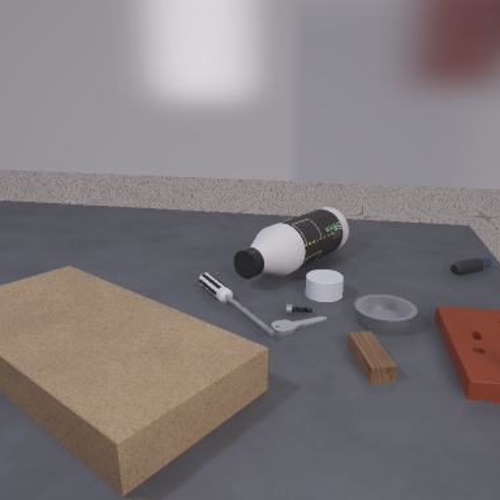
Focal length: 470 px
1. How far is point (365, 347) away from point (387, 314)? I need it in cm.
Approximately 8 centimeters
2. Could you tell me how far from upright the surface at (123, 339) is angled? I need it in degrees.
Approximately 90 degrees
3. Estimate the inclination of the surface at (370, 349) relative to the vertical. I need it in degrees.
Approximately 89 degrees
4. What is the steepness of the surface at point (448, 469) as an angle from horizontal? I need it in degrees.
Approximately 0 degrees
